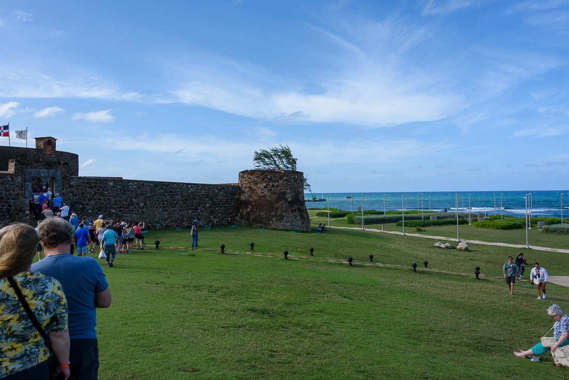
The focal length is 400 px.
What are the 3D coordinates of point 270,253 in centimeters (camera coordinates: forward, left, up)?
(1742, 63, -281)

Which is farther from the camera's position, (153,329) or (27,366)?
(153,329)

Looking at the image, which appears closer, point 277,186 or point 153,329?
point 153,329

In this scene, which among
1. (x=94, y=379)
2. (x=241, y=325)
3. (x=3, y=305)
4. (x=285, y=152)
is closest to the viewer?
(x=3, y=305)

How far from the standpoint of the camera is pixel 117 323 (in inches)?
257

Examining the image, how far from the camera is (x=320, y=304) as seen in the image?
9.42 metres

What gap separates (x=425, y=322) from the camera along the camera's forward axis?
9109 mm

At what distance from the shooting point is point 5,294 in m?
2.68

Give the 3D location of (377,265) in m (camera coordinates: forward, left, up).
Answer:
(17.42, -4.11, -3.34)

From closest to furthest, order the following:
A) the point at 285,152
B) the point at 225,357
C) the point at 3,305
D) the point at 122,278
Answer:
the point at 3,305 < the point at 225,357 < the point at 122,278 < the point at 285,152

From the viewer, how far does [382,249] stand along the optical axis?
21.7m

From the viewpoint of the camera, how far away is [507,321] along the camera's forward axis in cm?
1033

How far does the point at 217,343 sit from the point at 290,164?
96.6 ft

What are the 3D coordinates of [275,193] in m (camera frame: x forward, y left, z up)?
(26.23, 0.60, -0.26)

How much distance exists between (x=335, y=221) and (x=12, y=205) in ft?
115

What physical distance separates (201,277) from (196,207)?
13.6 metres

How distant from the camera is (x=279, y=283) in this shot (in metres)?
11.1

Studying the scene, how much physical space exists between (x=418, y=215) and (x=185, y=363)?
49435 mm

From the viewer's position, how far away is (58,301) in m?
2.86

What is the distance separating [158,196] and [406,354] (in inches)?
716

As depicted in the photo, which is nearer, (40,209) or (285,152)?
(40,209)

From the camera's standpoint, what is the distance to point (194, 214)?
2409cm

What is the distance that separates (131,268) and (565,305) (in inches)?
535
